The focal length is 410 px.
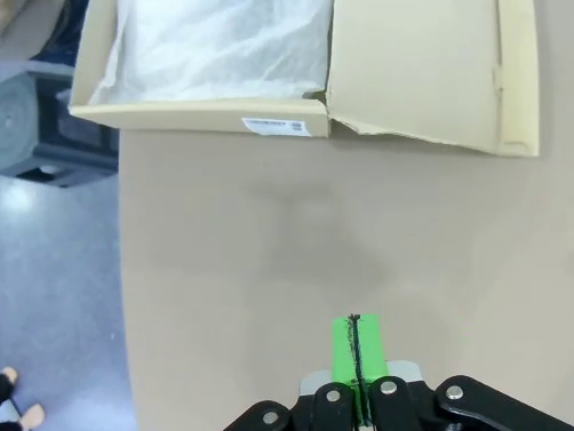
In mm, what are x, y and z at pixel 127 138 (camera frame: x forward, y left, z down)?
(427, 174, -85)

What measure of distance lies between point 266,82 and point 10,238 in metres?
1.64

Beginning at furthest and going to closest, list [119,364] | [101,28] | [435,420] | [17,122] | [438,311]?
[119,364]
[17,122]
[438,311]
[101,28]
[435,420]

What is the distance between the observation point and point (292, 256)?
0.41m

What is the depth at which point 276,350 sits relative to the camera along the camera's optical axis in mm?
421

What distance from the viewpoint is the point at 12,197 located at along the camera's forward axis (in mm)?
1475

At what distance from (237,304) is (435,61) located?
0.990 feet

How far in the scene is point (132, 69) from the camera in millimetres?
331

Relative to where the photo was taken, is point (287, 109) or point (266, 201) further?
point (266, 201)

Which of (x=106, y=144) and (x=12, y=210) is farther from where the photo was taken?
(x=12, y=210)

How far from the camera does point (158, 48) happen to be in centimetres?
32.3

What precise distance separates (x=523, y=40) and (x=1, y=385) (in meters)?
2.11

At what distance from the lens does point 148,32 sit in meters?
0.32

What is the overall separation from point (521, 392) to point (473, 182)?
252 millimetres

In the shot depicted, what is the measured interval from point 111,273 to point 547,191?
1.41 meters

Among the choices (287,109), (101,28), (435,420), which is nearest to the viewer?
(435,420)

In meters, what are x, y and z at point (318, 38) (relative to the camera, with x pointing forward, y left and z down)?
(0.334, -0.026, -0.152)

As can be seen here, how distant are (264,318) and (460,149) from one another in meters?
0.27

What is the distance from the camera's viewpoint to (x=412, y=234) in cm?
40.1

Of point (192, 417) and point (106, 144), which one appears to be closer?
point (192, 417)

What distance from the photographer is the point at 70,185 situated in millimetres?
1431

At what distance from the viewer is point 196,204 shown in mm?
422

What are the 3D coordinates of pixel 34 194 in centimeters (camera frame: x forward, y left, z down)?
(145.8, 101.2, -9.5)
